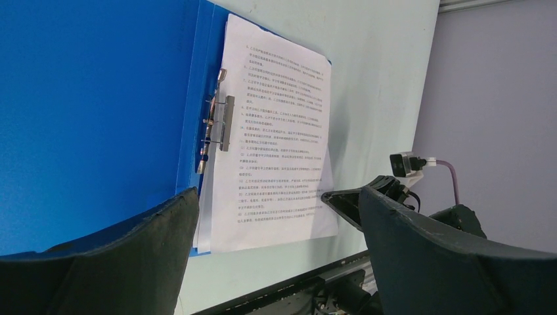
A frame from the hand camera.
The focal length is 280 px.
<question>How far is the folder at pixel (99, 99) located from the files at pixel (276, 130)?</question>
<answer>23.6cm</answer>
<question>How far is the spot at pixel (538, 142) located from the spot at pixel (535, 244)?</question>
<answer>23.9cm</answer>
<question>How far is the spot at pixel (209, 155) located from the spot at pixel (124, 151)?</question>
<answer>10.0cm</answer>
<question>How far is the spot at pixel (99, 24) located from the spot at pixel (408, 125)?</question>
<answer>73.6cm</answer>
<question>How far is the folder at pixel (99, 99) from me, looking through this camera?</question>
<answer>26.6cm</answer>
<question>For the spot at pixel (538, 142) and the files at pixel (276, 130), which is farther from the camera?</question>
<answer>the spot at pixel (538, 142)</answer>
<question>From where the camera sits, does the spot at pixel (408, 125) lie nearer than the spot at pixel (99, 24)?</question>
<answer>no</answer>
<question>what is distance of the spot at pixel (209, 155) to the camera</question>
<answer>36.1cm</answer>
